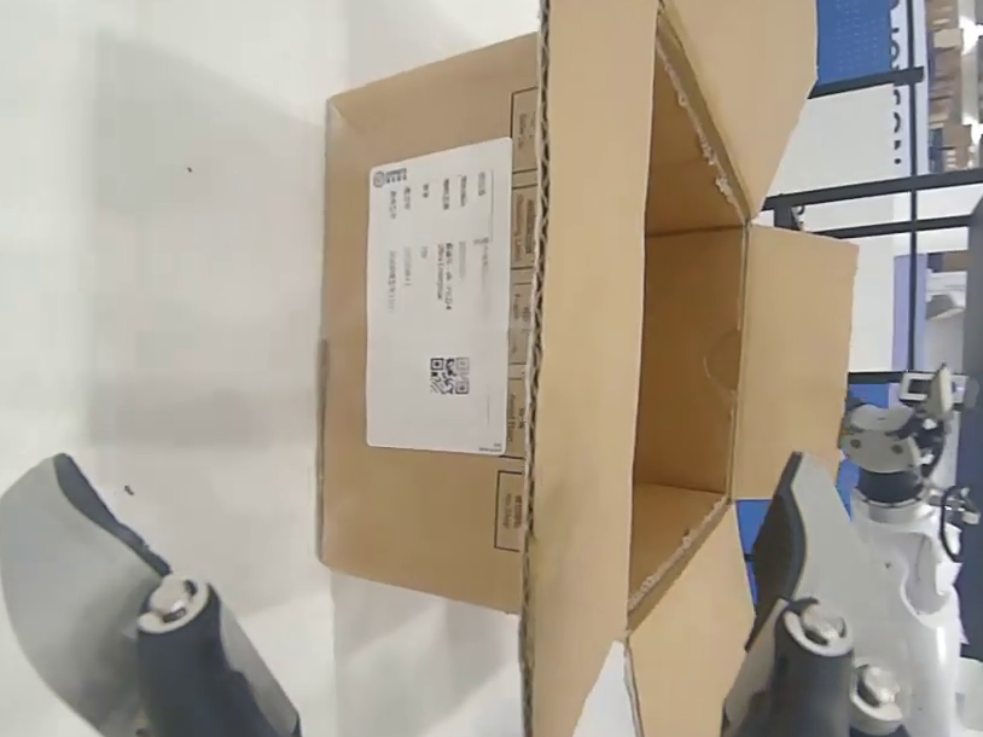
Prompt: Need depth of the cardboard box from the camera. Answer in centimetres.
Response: In this image, the depth of the cardboard box is roughly 49.1 cm.

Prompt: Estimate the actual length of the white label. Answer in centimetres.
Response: From one end to the other, the white label is roughly 12.6 cm.

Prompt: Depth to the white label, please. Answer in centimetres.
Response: In this image, the depth of the white label is roughly 24.6 cm.

